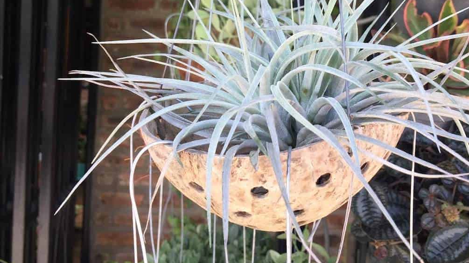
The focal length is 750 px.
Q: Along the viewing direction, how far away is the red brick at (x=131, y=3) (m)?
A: 2.33
